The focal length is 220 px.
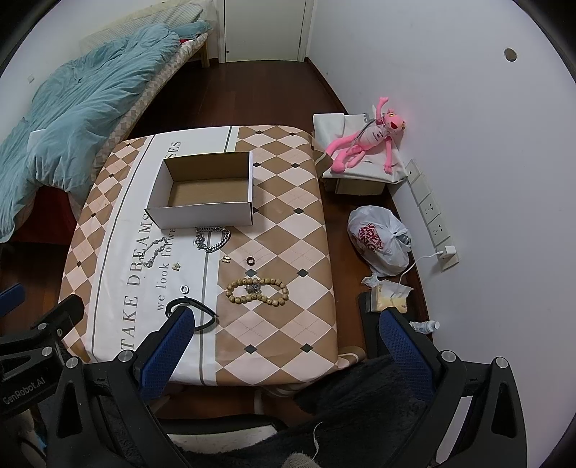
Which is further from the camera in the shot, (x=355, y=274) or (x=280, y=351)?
(x=355, y=274)

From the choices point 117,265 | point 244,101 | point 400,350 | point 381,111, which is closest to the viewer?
point 400,350

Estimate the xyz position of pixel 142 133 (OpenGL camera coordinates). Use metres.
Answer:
(-0.984, 0.769, -1.146)

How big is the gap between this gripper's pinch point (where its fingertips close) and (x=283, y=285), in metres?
0.221

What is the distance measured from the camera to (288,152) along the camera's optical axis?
48.5cm

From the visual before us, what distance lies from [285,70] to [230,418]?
2476 millimetres

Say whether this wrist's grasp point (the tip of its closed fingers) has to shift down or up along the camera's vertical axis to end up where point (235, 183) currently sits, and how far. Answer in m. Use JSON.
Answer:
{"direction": "up", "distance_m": 0.160}

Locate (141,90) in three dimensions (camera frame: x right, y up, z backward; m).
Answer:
(-0.599, 0.639, -0.603)

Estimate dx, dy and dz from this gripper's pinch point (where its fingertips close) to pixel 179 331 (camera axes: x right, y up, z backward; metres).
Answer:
(-0.051, -0.004, 0.040)

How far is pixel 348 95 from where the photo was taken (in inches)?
46.25

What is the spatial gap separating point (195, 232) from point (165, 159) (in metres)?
0.160

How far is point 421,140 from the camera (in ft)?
2.174

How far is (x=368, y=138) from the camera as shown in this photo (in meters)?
0.830

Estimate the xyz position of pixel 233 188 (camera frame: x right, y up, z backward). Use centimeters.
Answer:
(-10.4, 11.3, -42.3)

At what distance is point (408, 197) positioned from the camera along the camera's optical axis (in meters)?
0.806

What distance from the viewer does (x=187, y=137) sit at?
49.0 centimetres

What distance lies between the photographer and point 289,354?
0.999 ft

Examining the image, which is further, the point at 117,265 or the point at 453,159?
the point at 453,159

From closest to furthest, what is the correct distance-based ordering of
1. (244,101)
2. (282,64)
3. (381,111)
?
1. (381,111)
2. (244,101)
3. (282,64)

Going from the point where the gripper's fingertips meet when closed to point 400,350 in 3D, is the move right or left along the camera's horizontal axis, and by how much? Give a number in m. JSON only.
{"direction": "right", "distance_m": 0.050}

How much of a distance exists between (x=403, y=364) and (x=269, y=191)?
0.395 meters

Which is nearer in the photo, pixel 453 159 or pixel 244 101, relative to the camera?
pixel 453 159

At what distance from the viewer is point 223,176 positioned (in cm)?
42.9

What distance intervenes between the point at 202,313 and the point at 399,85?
1070 millimetres

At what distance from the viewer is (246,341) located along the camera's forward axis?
0.307 meters

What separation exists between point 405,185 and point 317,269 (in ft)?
2.291

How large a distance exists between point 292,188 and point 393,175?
0.628 m
